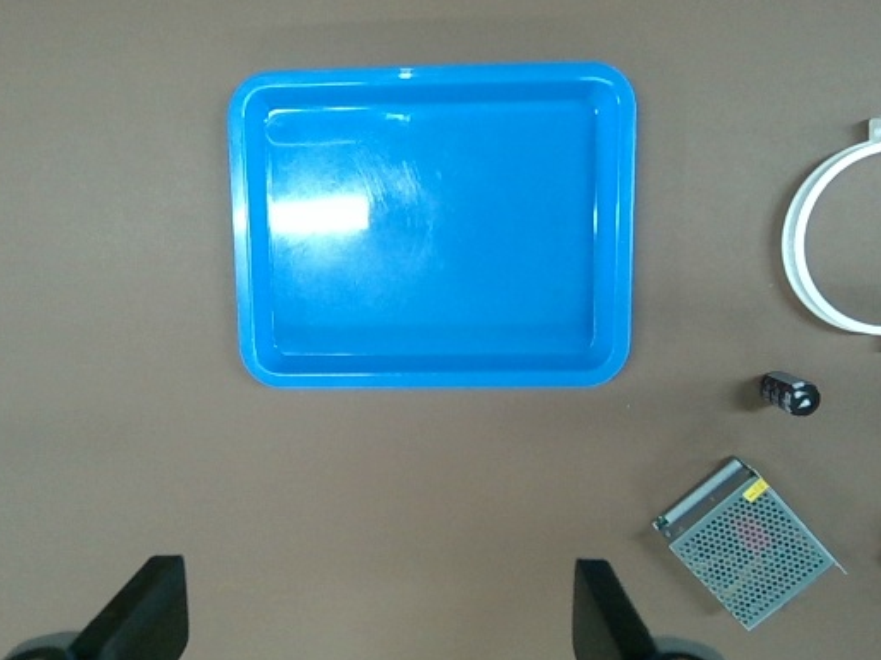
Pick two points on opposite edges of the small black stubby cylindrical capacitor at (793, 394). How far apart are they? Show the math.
Actual size ≈ 4.9 cm
Edge pixels: (761, 379), (816, 406)
Size in pixels = √((816 − 761)² + (406 − 379)²) = 61 px
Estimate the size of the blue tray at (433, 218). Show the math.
Actual size ≈ 33.5 cm
Edge pixels: (234, 227), (632, 224)
Size in pixels = √((632 − 234)² + (227 − 224)²) = 398 px
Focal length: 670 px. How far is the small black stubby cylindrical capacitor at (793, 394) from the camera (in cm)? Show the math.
Distance = focal length × actual size ÷ size in pixels = 670 × 4.9 ÷ 61 = 53.8 cm
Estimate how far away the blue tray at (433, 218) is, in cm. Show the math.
Distance = focal length × actual size ÷ size in pixels = 670 × 33.5 ÷ 398 = 56.4 cm
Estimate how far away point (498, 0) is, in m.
0.554
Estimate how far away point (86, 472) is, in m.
0.630
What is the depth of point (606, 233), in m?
0.560
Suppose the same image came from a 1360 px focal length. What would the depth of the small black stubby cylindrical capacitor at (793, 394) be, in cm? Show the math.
Distance = focal length × actual size ÷ size in pixels = 1360 × 4.9 ÷ 61 = 109.2 cm
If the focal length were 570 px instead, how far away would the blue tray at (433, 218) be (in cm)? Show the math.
Distance = focal length × actual size ÷ size in pixels = 570 × 33.5 ÷ 398 = 48.0 cm
